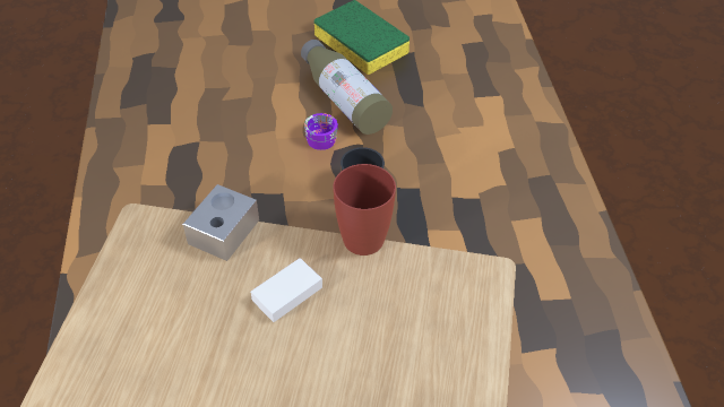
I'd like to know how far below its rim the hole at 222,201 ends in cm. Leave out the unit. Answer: 0.6
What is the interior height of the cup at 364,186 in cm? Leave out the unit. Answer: 7.6
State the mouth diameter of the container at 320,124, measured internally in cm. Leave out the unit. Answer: 3.2
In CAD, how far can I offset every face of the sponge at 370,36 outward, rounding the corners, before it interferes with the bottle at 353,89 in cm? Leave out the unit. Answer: 2.3
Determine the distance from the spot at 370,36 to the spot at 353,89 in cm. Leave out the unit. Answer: 13.2
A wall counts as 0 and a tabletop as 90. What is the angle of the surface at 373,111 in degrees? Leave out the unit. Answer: 1
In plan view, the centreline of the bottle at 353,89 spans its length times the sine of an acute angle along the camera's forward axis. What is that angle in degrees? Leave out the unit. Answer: 58
